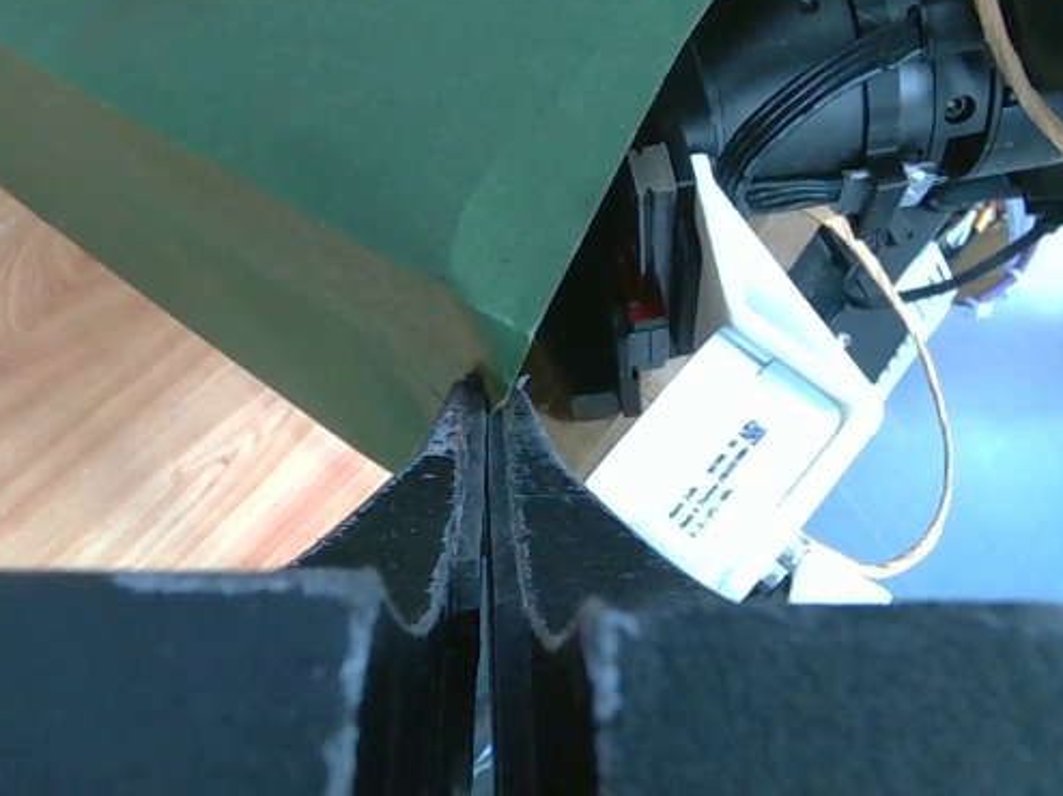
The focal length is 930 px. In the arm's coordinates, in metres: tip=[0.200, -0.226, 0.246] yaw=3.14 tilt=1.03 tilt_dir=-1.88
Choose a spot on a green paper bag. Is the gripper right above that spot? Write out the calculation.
Green paper bag: at (280, 5)
Where the gripper would land: (209, 365)
Error right in the image ≈ -0.032 m (measured parallel to the ground, though from here the point appears right of the landing spot)
Error up in the image ≈ 0.062 m
Image right, in the arm's axes = (cos(yaw), sin(yaw)) = (cos(3.14), sin(3.14)) = (-1.000, 0.002)
Image up, in the arm's axes = (-sin(yaw), cos(yaw)) = (-0.002, -1.000)
Move = error right * image right + error up * image up = -0.032 * (-1.000, 0.002) + 0.062 * (-0.002, -1.000) = (0.032, -0.062) m
Target = tip + move = (0.200, -0.226) + (0.032, -0.062) = (0.232, -0.288) m
Length of the move = sqrt(0.032^2 + (-0.062)^2) = 0.070 m
Lined up (within 0.02 m)? 0.070 >= 0.02, so no
